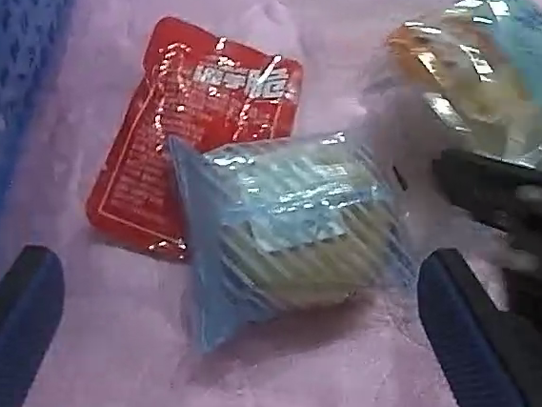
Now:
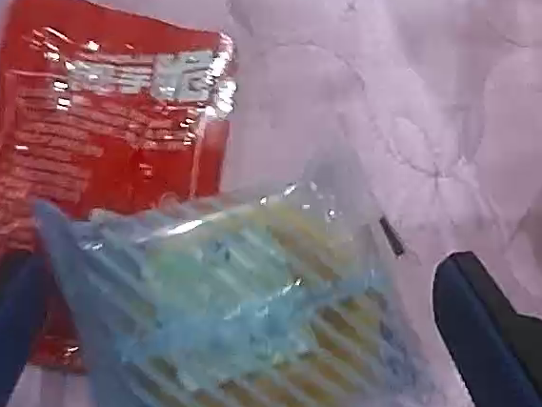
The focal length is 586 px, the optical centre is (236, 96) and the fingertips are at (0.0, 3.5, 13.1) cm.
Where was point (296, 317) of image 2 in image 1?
[334, 209]
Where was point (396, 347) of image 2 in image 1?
[401, 247]
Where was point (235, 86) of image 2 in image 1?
[300, 90]
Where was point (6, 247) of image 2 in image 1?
[141, 170]
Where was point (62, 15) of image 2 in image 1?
[188, 37]
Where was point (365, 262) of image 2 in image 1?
[380, 184]
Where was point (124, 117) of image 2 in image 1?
[227, 101]
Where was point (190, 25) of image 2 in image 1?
[273, 52]
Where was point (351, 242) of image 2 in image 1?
[372, 169]
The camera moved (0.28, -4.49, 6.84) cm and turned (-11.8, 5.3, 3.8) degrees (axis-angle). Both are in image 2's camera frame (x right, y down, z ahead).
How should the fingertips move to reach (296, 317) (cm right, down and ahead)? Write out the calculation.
Same point in image 1: (334, 209)
Lens distortion: noticeable, but triangulation still works here
With the camera's turn undone = (334, 209) rotated by (11.8, -5.3, -3.8) degrees = (281, 82)
Shift in y = 82 - 317 = -235 px
Pixels from centre = 82 - 96 = -14 px
Depth = (focal length * move down - pixels from centre * move ahead) / shift = (586 * (-4.49) - (-14) * 6.84) / (-235) = (-2631.14 - (-95.76)) / (-235) = -2535.38 / (-235) = 10.8 cm
Right of the camera: about 1.2 cm
Down from the camera: about 4.3 cm
Offset = (right, down, depth) - fingertips = (1.2, 4.3, 10.8) - (0.0, 3.5, 13.1) = (1.2, 0.8, -2.3) cm
Would the fingertips close on that exact spot? yes
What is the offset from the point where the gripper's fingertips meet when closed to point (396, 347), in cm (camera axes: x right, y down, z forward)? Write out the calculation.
Same point in image 1: (401, 247)
Lens distortion: noticeable, but triangulation still works here
With the camera's turn undone = (401, 247) rotated by (11.8, -5.3, -3.8) degrees = (345, 112)
Shift in y = 112 - 347 = -235 px
Pixels from centre = 112 - 96 = 16 px
Depth = (focal length * move down - pixels from centre * move ahead) / shift = (586 * (-4.49) - 16 * 6.84) / (-235) = (-2631.14 - 109.44) / (-235) = -2740.58 / (-235) = 11.7 cm
Right of the camera: about 3.5 cm
Down from the camera: about 5.5 cm
Offset = (right, down, depth) - fingertips = (3.5, 5.5, 11.7) - (0.0, 3.5, 13.1) = (3.5, 2.0, -1.4) cm
Would the fingertips close on that exact spot? maybe
